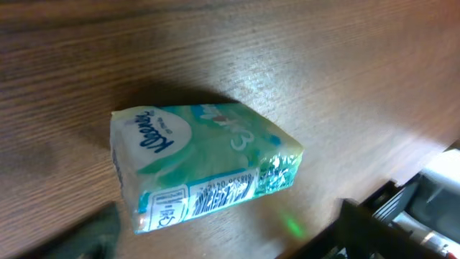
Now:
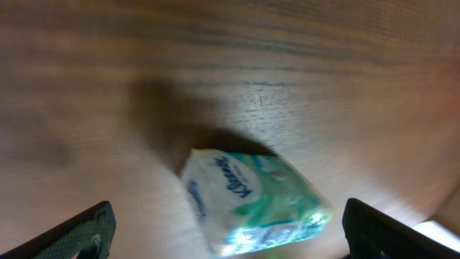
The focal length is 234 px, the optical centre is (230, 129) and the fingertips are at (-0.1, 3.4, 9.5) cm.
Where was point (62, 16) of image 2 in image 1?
out of view
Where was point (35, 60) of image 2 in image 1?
out of view
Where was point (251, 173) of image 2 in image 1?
[182, 122]
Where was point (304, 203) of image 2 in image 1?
[256, 146]
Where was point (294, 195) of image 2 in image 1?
[239, 138]
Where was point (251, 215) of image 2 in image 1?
[165, 171]
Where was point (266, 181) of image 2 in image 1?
[200, 129]
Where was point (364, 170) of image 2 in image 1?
[359, 103]
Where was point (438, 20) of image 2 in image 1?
out of view
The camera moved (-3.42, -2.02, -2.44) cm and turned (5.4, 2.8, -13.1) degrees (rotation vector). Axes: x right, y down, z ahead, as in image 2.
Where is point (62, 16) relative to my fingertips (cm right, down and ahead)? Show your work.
Match in image 1: out of view, so can't triangulate
Depth ~ 7.7 cm
Right of the camera = (x - centre x) * depth / focal length = (62 - 230) * 7.7 / 234 = -5.5 cm
Down from the camera = (y - centre y) * depth / focal length = (16 - 129) * 7.7 / 234 = -3.7 cm
Offset = (right, down, depth) - fingertips = (-5.5, -3.7, 7.7) - (-0.1, 3.4, 9.5) = (-5.4, -7.1, -1.8) cm
Between the fingers? no
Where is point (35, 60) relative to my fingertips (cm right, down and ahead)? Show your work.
Match in image 1: out of view, so can't triangulate
Depth ~ 7.9 cm
Right of the camera = (x - centre x) * depth / focal length = (35 - 230) * 7.9 / 234 = -6.6 cm
Down from the camera = (y - centre y) * depth / focal length = (60 - 129) * 7.9 / 234 = -2.3 cm
Offset = (right, down, depth) - fingertips = (-6.6, -2.3, 7.9) - (-0.1, 3.4, 9.5) = (-6.5, -5.7, -1.6) cm
Between the fingers? no
